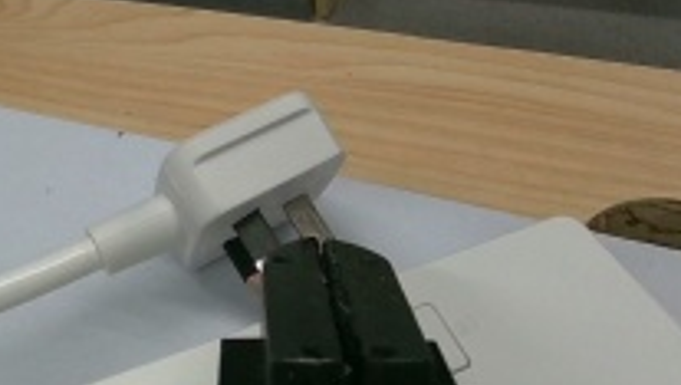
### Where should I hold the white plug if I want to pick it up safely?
By its white plastic body

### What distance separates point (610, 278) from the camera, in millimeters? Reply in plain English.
Estimated at 127 mm.

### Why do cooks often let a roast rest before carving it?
So it keeps its juices

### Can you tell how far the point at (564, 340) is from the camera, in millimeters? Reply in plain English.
117 mm.

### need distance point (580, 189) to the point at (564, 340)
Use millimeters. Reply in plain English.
The distance is about 99 mm.

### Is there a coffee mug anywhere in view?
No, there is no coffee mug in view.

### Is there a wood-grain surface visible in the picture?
Yes, a light wood-grain surface runs across the upper part.

